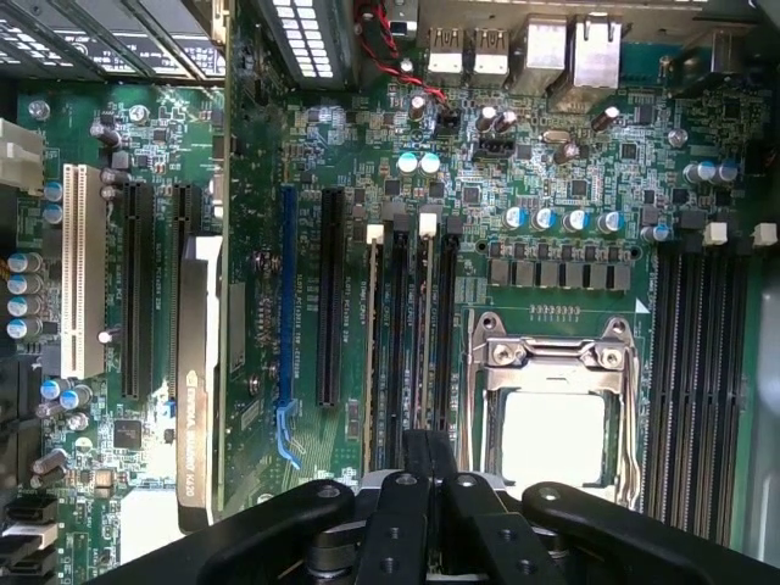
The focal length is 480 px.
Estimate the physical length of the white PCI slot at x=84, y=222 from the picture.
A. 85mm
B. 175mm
A
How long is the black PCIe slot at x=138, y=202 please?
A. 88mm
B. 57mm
A
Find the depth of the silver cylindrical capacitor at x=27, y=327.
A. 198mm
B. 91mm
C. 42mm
A
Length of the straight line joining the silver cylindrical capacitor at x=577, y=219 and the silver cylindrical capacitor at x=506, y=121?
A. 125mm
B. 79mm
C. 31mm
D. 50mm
D
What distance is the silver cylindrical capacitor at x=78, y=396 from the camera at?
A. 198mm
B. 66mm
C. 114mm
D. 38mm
A
